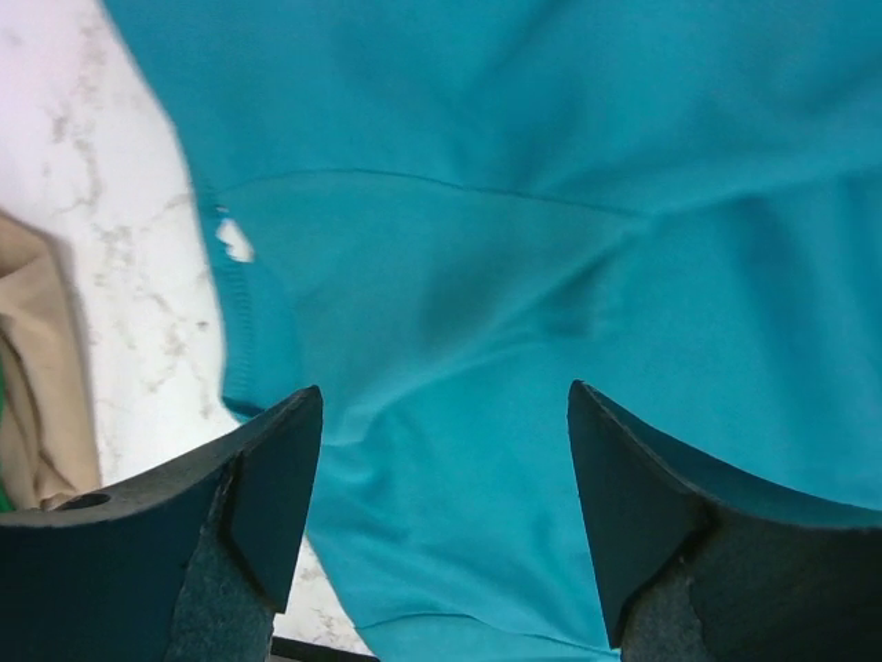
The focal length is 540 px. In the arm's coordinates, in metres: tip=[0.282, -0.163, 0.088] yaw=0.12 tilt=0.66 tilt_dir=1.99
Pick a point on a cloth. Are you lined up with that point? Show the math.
Cloth: pixel (47, 437)
Spot straight below the gripper: (478, 345)
Error right in the image ~ -0.233 m
Error up in the image ~ -0.070 m
Image right, in the arm's axes = (cos(yaw), sin(yaw)) = (cos(0.12), sin(0.12)) = (0.993, 0.120)
Image up, in the arm's axes = (-sin(yaw), cos(yaw)) = (-0.120, 0.993)
Move = error right * image right + error up * image up = -0.233 * (0.993, 0.120) + (-0.070) * (-0.120, 0.993) = (-0.223, -0.097) m
Goal = tip + move = (0.282, -0.163) + (-0.223, -0.097) = (0.059, -0.260) m
Distance to move = sqrt((-0.223)**2 + (-0.097)**2) = 0.243 m
Lined up (within 0.02 m)? 0.243 >= 0.02, so no
